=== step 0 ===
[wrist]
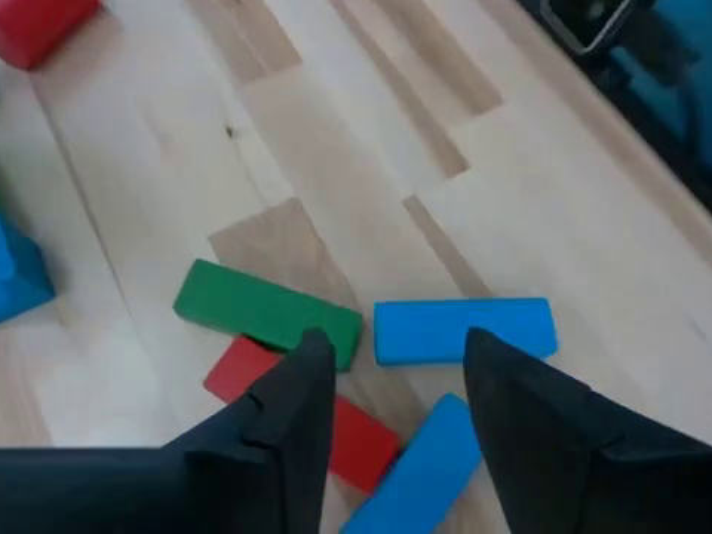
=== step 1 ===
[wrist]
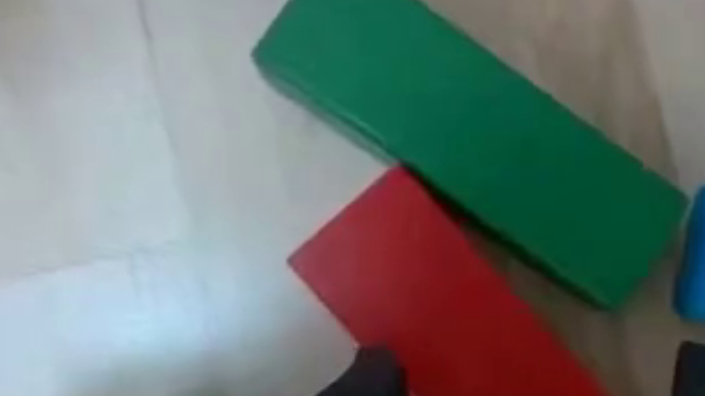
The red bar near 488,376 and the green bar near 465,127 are 4.1 centimetres apart.
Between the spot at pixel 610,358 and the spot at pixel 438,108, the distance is 5.5 centimetres.
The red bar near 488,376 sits 11.5 centimetres from the camera.
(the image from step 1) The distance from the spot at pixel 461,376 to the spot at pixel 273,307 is 3.6 centimetres.
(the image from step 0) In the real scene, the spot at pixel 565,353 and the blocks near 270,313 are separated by 13.1 centimetres, point to point.
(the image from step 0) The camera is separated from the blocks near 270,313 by 19.4 centimetres.
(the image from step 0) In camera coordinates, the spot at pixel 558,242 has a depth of 23.5 centimetres.
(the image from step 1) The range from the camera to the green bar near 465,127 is 12.2 centimetres.
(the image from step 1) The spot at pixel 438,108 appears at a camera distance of 12.3 centimetres.
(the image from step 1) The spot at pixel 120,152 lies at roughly 13.7 centimetres from the camera.
